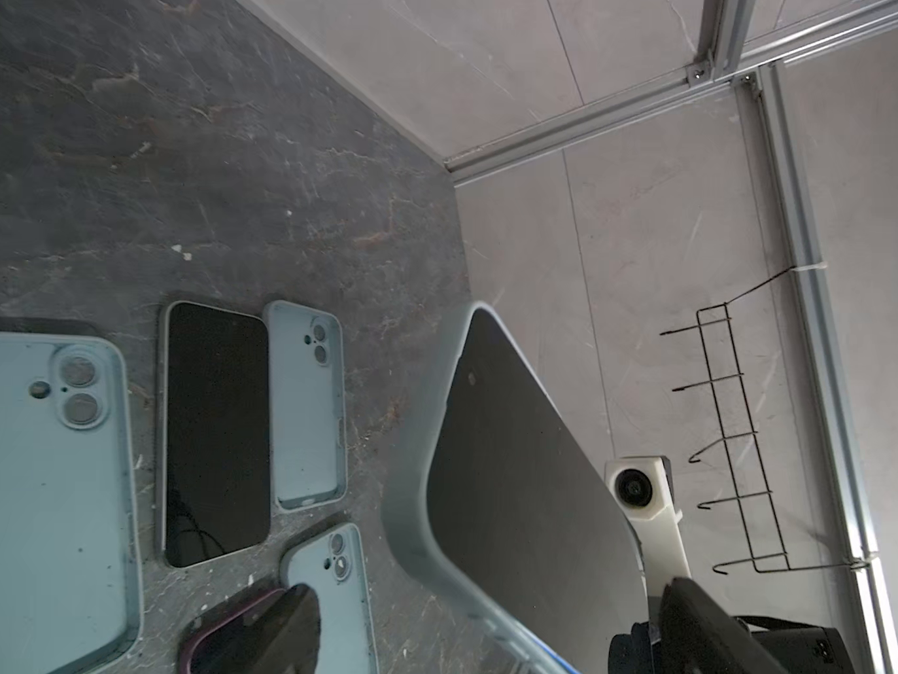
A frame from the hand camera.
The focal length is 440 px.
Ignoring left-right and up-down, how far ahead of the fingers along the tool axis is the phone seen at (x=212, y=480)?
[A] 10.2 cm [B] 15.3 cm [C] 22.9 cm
[B]
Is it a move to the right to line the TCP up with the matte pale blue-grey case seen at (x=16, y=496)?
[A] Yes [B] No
[B]
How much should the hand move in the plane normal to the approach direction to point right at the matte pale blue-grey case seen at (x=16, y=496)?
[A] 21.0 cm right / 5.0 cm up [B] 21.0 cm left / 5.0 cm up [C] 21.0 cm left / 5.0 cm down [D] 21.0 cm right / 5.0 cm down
[C]
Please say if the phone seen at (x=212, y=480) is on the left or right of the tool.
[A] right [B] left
[B]
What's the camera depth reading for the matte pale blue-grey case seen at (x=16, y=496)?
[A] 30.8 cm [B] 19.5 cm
[B]
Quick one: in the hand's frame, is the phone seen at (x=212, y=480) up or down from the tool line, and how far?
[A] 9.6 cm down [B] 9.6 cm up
[A]
